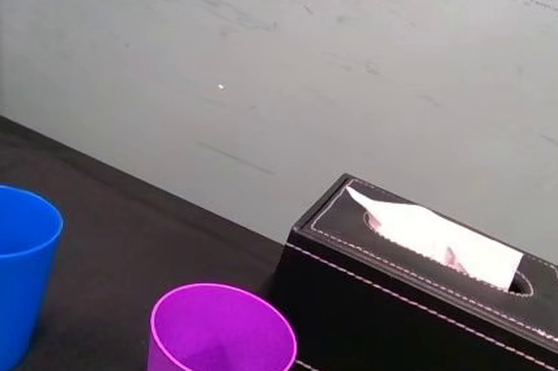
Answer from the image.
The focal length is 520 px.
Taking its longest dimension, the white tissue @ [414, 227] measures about 10 cm.
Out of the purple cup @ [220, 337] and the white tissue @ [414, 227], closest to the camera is the purple cup.
